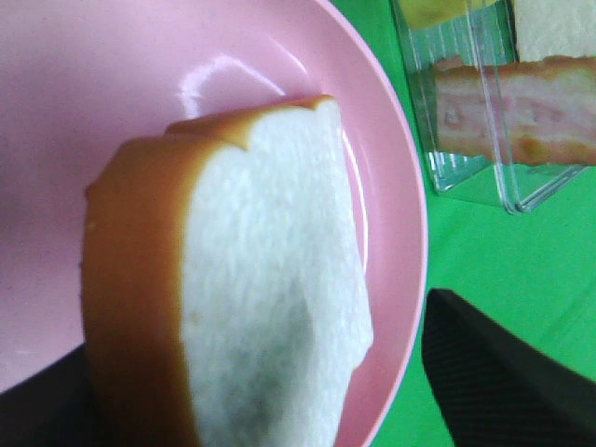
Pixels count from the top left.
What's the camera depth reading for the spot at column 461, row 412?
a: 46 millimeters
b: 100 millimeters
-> b
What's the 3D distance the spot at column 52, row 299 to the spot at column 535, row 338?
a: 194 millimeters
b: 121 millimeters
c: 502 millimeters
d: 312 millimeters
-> d
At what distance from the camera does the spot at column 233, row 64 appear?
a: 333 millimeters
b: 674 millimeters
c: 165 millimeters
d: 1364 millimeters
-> c
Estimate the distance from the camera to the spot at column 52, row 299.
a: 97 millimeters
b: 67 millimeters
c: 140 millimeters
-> c
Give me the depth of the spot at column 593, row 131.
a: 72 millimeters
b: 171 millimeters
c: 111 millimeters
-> b
